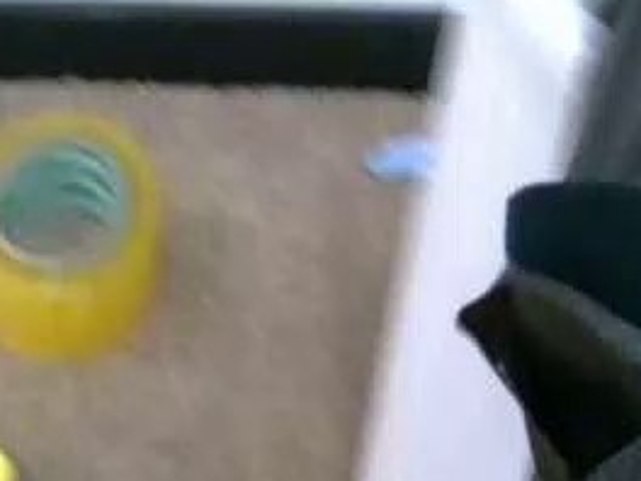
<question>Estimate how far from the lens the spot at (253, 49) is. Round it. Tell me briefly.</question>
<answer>It's roughly 58 centimetres from the lens.</answer>
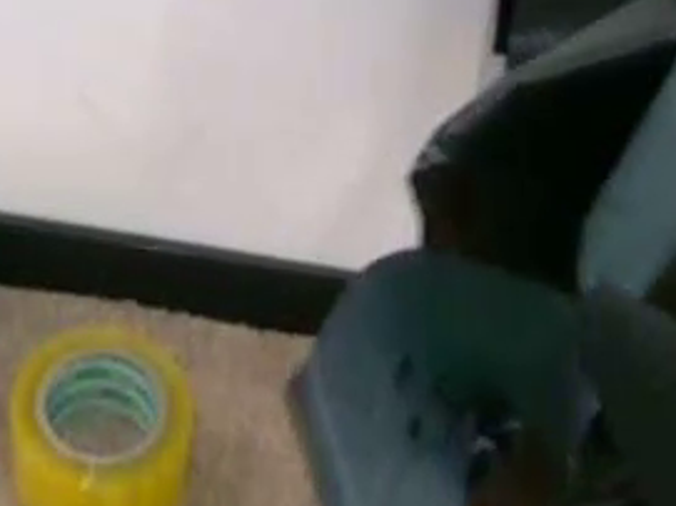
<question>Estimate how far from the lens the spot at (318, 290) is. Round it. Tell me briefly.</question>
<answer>It's roughly 65 centimetres from the lens.</answer>
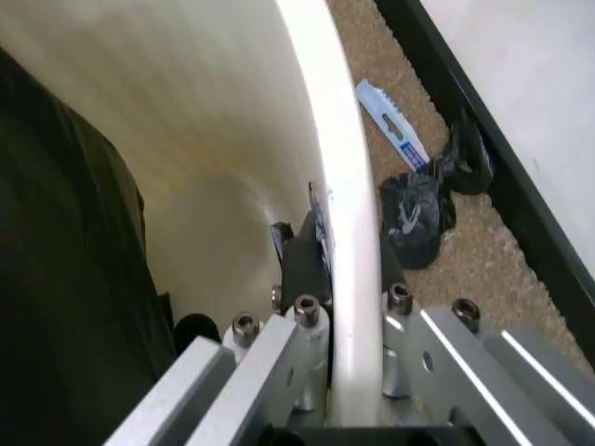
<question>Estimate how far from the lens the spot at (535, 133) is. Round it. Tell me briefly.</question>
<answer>It's roughly 24 centimetres from the lens.</answer>
